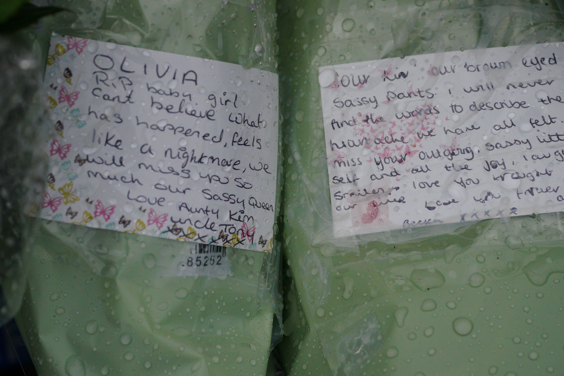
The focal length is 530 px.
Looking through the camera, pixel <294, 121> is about 26 centimetres away.
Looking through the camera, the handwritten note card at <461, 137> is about 25 centimetres away.
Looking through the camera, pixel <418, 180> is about 25 centimetres away.
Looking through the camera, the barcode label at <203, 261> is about 23 centimetres away.
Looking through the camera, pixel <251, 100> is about 24 centimetres away.
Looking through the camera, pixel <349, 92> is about 25 centimetres away.
